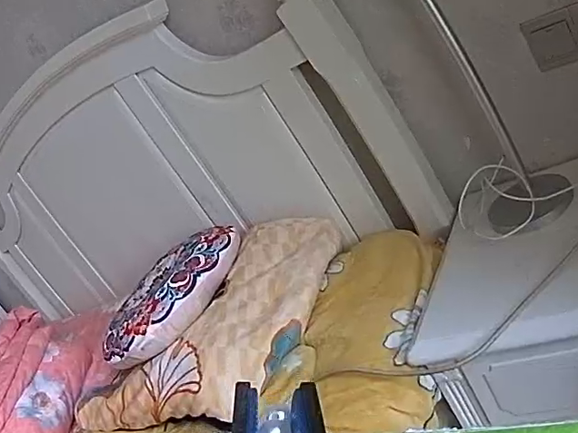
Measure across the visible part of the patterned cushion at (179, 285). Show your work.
Actual size ≈ 37.5 cm
Edge pixels: (105, 360), (235, 231)
Size in pixels = √((235 − 105)² + (360 − 231)²) = 183 px
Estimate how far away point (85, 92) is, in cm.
120.4
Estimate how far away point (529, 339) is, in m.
0.62
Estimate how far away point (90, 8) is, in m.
1.11
